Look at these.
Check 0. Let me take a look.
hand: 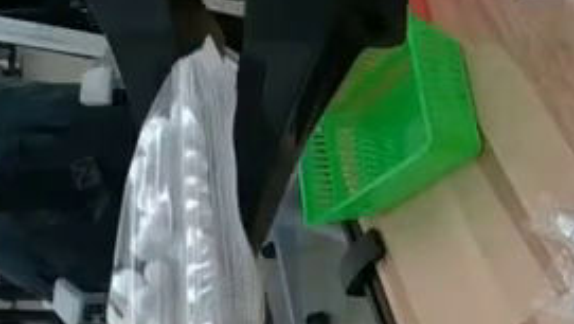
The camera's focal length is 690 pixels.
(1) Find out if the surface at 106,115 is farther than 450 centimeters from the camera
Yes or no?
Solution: No.
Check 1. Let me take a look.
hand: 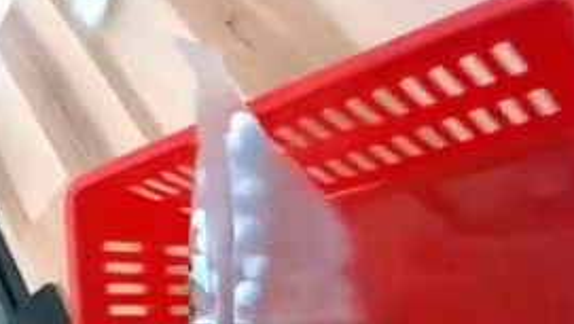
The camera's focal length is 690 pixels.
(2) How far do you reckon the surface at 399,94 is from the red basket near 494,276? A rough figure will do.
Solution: Approximately 6 centimeters.
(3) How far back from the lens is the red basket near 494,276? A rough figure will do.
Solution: Approximately 20 centimeters.
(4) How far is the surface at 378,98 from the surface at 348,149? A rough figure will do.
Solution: Approximately 3 centimeters.
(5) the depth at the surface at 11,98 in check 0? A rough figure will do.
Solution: Approximately 188 centimeters.
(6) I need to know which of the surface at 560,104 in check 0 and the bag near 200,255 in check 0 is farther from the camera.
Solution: The surface at 560,104 in check 0.
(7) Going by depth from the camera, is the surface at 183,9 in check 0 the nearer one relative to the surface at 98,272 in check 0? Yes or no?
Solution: Yes.
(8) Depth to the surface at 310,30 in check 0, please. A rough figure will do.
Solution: Approximately 14 centimeters.
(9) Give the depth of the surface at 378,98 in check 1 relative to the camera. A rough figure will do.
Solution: Approximately 18 centimeters.
